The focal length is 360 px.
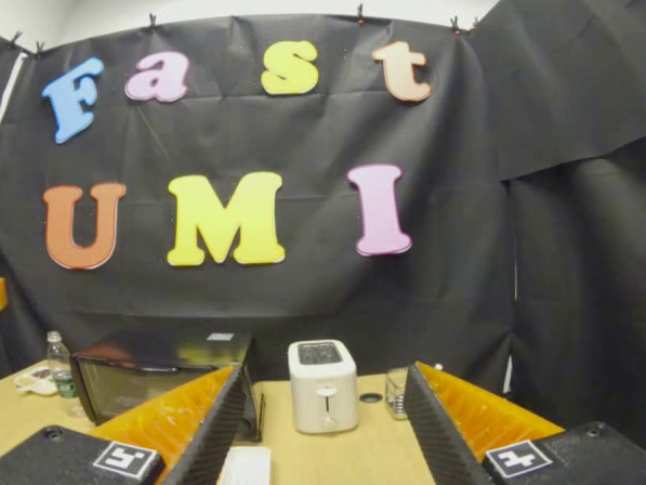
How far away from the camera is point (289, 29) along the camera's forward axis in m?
1.070

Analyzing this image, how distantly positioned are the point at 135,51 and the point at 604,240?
1636mm

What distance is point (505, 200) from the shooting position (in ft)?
3.546

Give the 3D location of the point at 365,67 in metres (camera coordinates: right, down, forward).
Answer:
(0.154, -0.697, 1.091)

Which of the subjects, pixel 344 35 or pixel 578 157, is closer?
pixel 578 157

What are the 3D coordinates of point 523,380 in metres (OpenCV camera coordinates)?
(0.695, 0.543, 0.980)

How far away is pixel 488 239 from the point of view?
1.079m

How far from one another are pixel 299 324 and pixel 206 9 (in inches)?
54.22

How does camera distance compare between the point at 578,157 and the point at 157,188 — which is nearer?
the point at 578,157

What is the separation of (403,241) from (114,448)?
1.021m

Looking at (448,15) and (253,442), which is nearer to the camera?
(253,442)

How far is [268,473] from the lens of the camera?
1.418ft

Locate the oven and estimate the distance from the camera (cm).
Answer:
[157,379], 52.8 cm

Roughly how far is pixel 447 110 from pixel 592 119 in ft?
1.777

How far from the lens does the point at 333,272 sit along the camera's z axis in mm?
1036

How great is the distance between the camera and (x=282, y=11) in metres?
1.089

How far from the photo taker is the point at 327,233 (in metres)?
1.053

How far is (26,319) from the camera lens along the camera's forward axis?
85.3cm
